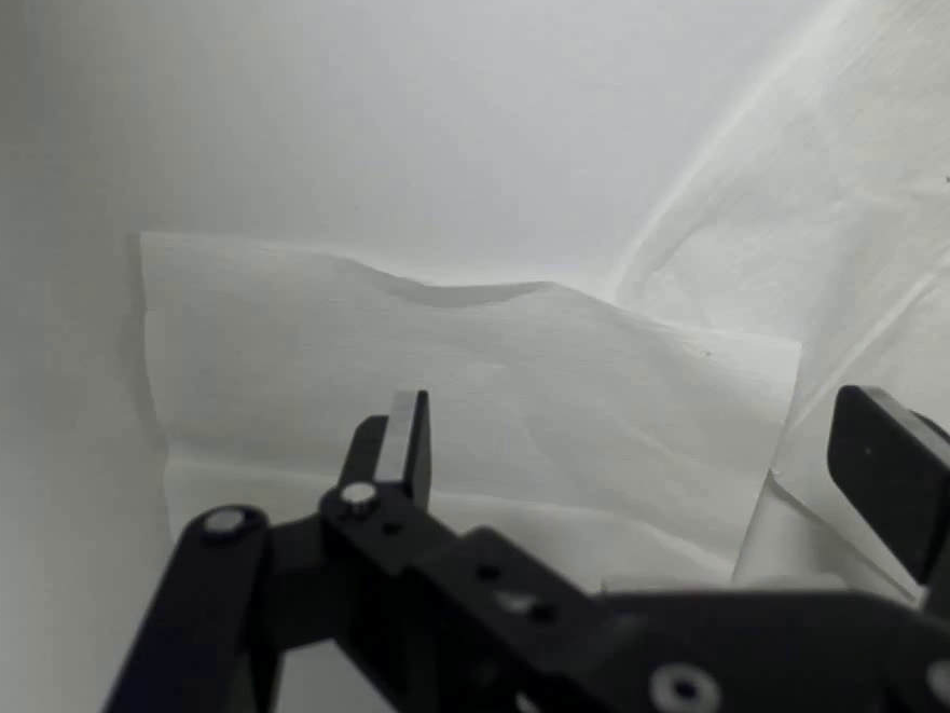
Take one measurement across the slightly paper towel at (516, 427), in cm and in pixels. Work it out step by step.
Physical size ≈ 20.3 cm
Edge pixels: (150, 376), (769, 463)
Apparent size = sqrt((769 - 150)^2 + (463 - 376)^2) = 625 px
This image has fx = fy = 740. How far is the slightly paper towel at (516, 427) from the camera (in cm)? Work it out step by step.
Depth = focal length * physical size / apparent size = 740 * 20.3 / 625 = 24.0 cm
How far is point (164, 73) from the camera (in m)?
0.209
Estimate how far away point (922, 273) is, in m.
0.202
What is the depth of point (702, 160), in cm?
19.9
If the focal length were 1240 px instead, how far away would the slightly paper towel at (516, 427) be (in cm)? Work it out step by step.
Depth = focal length * physical size / apparent size = 1240 * 20.3 / 625 = 40.3 cm
